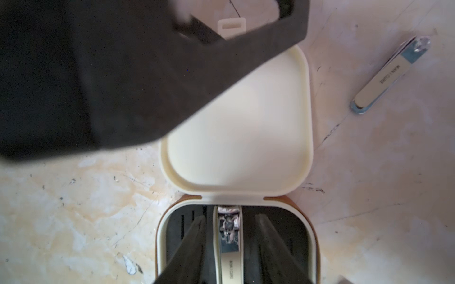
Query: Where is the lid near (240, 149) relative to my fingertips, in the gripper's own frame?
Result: right by 9 mm, up by 27 mm, forward by 45 mm
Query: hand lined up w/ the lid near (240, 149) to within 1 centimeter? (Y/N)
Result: N
